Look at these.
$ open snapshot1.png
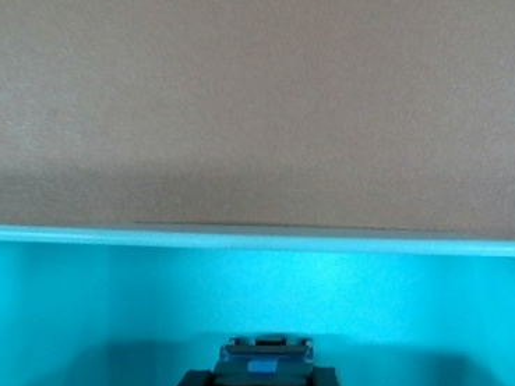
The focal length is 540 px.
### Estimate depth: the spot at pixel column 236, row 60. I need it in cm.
~19 centimetres.

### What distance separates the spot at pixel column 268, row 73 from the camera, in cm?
~19 centimetres.

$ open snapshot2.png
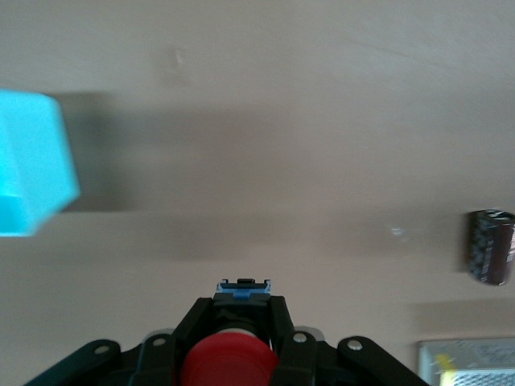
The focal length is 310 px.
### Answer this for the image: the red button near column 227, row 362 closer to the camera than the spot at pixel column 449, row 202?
Yes.

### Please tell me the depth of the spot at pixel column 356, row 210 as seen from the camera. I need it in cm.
~28 centimetres.

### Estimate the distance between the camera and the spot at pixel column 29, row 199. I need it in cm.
~24 centimetres.

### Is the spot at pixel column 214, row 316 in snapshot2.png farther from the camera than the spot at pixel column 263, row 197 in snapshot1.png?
No.

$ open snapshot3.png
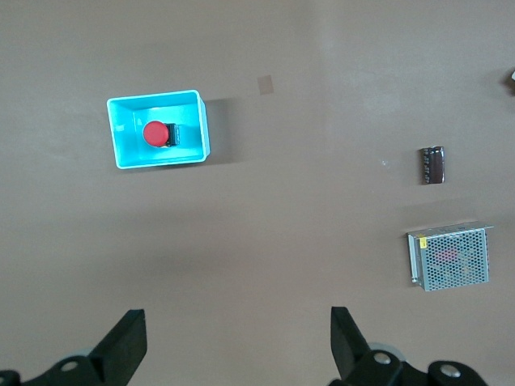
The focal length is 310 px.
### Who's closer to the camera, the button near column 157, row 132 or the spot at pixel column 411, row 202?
The button near column 157, row 132.

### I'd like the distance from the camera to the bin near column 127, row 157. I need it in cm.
~52 centimetres.

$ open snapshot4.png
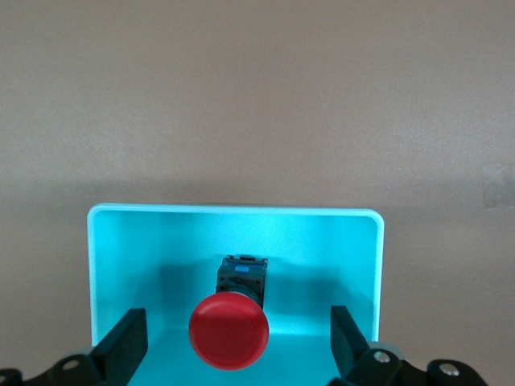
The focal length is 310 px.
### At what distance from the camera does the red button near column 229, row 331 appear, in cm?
~15 centimetres.

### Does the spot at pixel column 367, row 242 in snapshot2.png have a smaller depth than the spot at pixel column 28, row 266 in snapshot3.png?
Yes.

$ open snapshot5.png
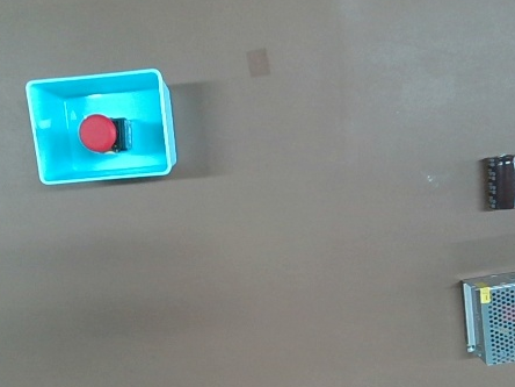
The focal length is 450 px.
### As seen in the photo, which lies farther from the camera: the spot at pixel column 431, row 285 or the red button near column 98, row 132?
The spot at pixel column 431, row 285.

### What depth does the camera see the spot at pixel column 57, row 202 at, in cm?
~55 centimetres.

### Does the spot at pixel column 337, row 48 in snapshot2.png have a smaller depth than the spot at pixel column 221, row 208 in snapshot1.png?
No.

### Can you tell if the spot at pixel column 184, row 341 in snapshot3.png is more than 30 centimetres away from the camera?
Yes.

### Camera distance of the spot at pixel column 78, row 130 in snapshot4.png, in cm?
~22 centimetres.

